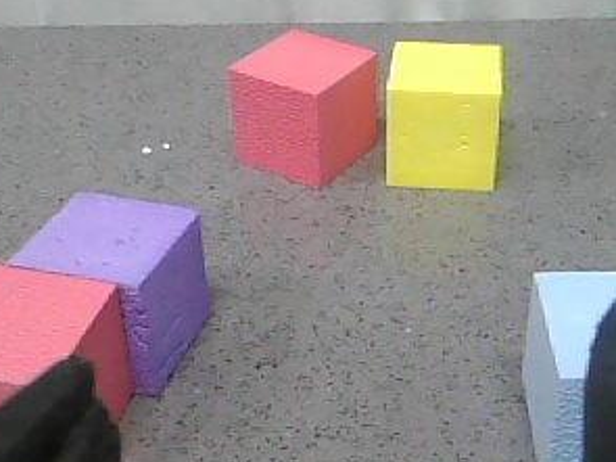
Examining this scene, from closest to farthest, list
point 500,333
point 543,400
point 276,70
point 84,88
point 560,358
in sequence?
point 560,358
point 543,400
point 500,333
point 276,70
point 84,88

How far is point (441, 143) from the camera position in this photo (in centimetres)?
54.8

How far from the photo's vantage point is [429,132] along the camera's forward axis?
1.787 feet

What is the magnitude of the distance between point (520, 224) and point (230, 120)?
0.20 metres

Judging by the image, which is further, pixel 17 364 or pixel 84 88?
pixel 84 88

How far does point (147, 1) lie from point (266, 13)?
87 mm

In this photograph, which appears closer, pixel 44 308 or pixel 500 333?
pixel 44 308

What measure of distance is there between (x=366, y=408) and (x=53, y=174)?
259 millimetres

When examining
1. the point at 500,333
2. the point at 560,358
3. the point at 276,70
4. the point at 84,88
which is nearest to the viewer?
the point at 560,358

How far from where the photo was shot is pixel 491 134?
0.54 meters

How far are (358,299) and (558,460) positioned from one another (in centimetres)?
13.9

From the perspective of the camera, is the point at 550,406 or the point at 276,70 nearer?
the point at 550,406

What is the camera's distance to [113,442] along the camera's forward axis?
0.361 feet

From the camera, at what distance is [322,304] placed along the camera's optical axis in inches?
19.18

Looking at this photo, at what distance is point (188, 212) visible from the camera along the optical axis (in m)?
0.45

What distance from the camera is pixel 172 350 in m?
0.45

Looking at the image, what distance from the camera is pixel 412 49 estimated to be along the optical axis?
0.57 meters

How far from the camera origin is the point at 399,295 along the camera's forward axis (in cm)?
49.0

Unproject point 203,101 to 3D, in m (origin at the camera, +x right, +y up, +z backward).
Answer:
(-0.067, 0.083, -0.661)

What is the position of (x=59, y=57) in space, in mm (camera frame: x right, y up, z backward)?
(-172, 120, -721)

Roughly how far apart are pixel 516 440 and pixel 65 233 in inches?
8.12

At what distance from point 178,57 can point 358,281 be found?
283 millimetres

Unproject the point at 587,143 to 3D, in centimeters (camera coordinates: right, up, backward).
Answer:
(16.6, 5.2, -59.9)
